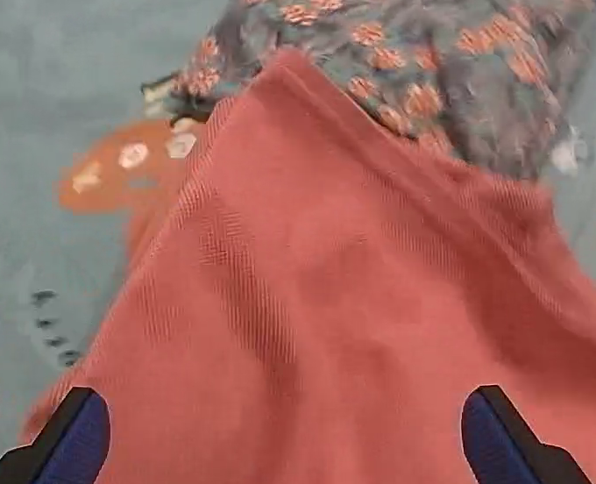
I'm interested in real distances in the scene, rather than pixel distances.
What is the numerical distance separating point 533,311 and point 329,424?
10.2 cm

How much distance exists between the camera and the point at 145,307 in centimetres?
20.7

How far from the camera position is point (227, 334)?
21.3cm

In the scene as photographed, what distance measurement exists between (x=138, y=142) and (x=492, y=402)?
24.7 centimetres

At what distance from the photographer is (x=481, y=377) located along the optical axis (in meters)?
0.222

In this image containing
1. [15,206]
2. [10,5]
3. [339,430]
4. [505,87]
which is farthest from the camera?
[10,5]

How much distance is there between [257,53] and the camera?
0.281 meters

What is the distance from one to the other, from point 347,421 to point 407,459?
0.030 meters

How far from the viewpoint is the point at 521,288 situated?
224 mm

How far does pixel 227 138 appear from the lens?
9.24 inches

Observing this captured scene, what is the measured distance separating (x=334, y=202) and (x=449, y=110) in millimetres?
73

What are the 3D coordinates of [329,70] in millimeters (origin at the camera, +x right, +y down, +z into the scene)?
(16, -87, 267)

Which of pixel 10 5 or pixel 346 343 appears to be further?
pixel 10 5

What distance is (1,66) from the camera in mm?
356

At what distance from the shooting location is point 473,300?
0.230 meters

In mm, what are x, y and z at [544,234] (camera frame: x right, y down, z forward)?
(115, -4, 234)

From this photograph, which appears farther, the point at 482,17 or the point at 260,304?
the point at 482,17

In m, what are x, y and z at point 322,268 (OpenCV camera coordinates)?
(0.010, 0.011, 0.226)

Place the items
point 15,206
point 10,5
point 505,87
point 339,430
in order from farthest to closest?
point 10,5, point 15,206, point 505,87, point 339,430

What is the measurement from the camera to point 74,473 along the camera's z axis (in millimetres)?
86

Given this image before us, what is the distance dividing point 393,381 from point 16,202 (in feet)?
0.776

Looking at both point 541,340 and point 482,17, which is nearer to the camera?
point 541,340

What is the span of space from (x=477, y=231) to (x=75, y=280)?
19.3 cm
